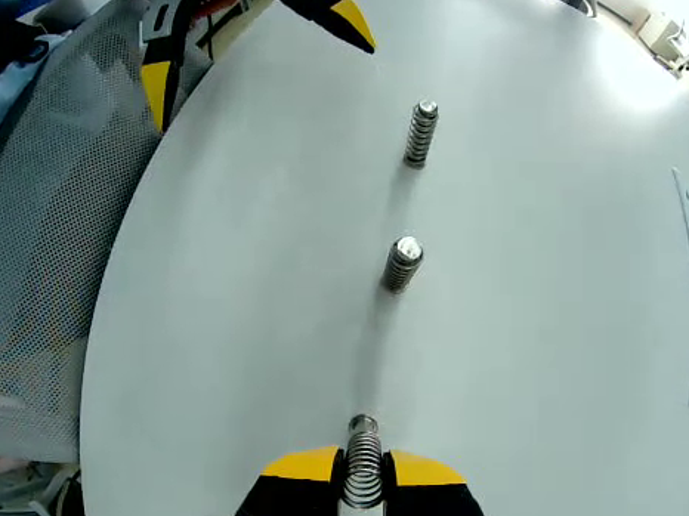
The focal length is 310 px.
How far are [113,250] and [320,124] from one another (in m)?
0.198

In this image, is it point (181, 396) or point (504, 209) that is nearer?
point (181, 396)

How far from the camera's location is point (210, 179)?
224mm

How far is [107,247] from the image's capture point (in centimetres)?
23.8

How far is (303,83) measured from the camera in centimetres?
25.3

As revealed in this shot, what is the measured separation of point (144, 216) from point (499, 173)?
28.2cm

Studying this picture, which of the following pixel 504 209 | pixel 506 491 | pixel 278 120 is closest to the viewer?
pixel 506 491

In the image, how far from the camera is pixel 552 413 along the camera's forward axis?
0.521ft

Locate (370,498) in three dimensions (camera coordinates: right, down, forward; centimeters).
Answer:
(0.8, 8.0, 8.2)

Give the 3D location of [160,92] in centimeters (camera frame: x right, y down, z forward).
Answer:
(-11.2, -10.6, 15.0)

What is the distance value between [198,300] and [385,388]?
0.134m

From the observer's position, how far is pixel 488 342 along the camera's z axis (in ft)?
0.582

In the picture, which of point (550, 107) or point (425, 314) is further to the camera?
point (550, 107)

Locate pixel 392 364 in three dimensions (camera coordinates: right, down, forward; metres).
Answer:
(0.028, 0.063, 0.177)

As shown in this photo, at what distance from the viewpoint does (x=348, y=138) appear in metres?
0.229

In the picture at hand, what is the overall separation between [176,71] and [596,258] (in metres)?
0.333

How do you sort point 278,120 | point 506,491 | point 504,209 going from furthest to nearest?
point 278,120, point 504,209, point 506,491

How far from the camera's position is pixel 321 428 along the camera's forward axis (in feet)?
0.546

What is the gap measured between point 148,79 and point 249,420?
226mm

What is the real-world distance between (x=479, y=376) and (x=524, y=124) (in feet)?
0.724

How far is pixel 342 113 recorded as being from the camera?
0.238 m

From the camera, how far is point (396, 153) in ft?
0.732

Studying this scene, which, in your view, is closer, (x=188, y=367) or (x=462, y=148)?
(x=188, y=367)
